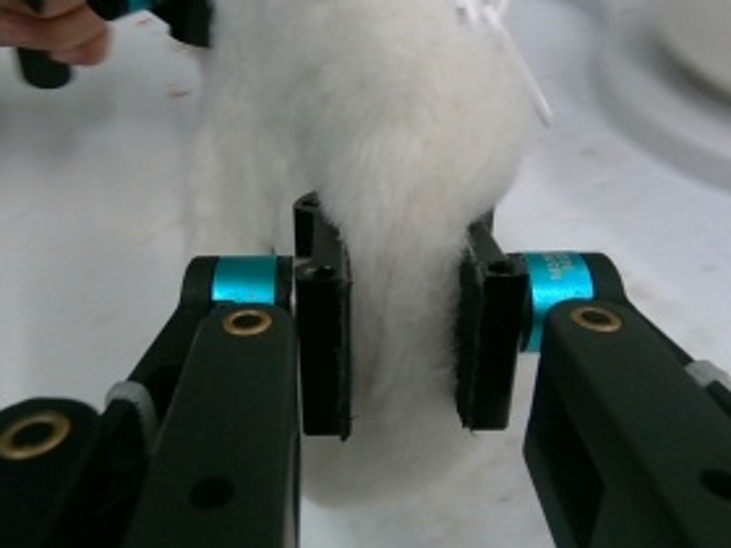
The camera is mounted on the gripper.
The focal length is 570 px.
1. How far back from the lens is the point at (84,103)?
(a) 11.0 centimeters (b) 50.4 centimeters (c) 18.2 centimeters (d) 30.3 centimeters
d
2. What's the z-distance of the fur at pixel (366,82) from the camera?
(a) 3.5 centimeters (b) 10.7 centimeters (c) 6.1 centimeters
b
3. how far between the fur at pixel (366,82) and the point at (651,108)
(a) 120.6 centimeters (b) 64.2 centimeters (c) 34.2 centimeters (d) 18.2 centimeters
d
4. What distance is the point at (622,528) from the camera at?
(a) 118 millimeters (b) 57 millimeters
b
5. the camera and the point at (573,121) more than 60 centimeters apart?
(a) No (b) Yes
a
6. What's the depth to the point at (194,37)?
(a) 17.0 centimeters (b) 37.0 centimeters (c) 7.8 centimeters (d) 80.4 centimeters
a
